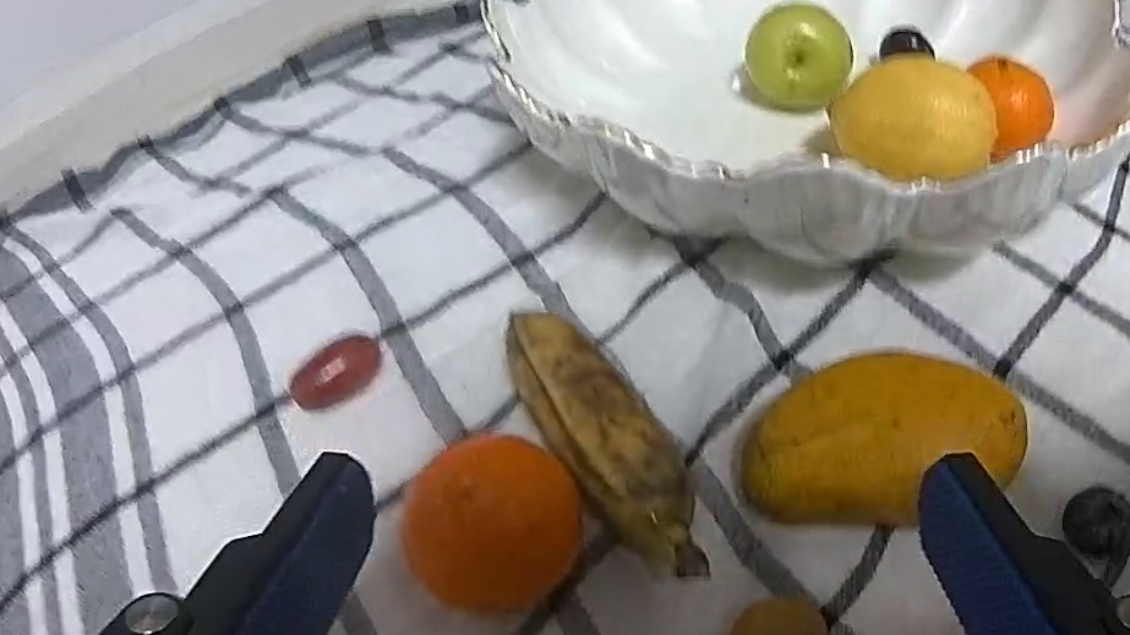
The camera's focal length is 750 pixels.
Of the green apple and the scalloped white bowl, the camera is closer to the green apple.
The physical width of the green apple comes out to 1.9 inches.
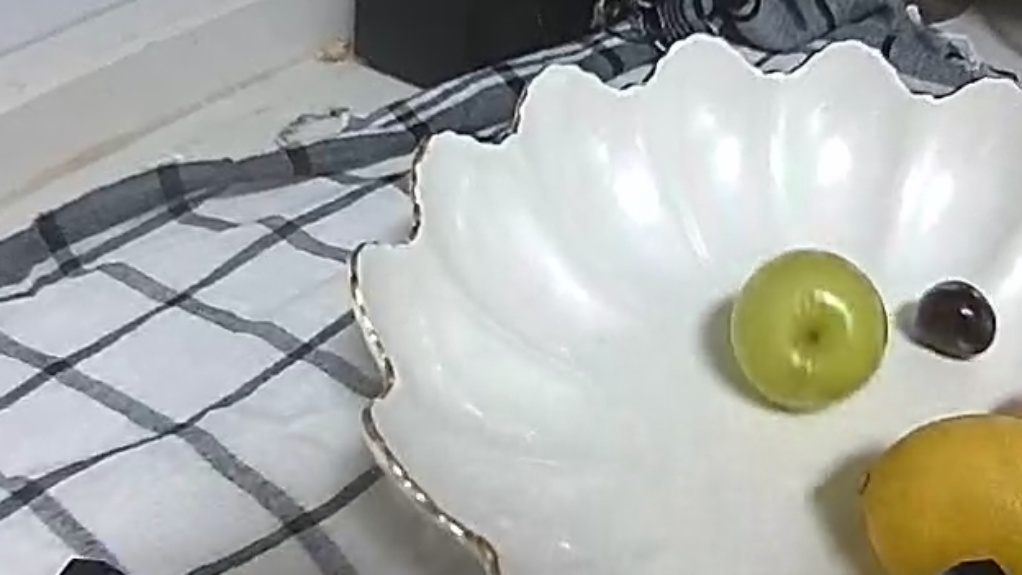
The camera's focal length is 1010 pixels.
The physical width of the green fruit at (809,318) comes out to 1.9 inches.
